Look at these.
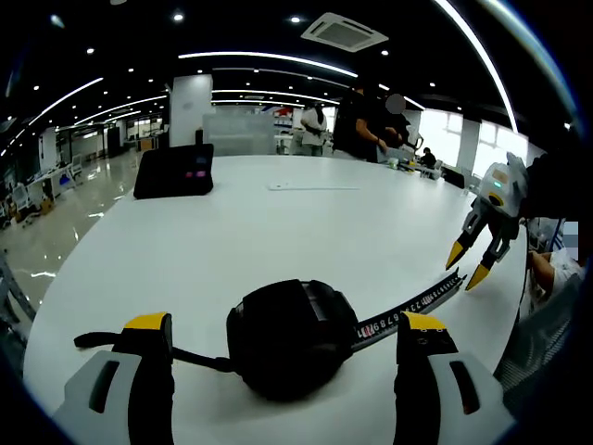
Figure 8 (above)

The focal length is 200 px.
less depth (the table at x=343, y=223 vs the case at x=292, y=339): The case.
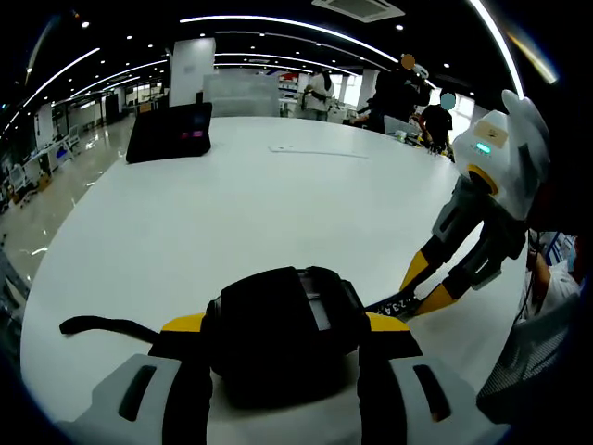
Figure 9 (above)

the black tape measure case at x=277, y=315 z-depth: 7.9 cm.
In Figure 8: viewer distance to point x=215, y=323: 16.4 cm.
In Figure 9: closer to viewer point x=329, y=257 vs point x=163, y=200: Point x=329, y=257.
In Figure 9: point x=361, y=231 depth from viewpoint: 25.8 cm.
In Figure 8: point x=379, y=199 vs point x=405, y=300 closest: Point x=405, y=300.
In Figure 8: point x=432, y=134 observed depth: 431.7 cm.
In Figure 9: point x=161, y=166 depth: 34.7 cm.
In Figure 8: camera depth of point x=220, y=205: 40.7 cm.
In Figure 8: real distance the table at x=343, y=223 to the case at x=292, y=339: 32.2 cm.
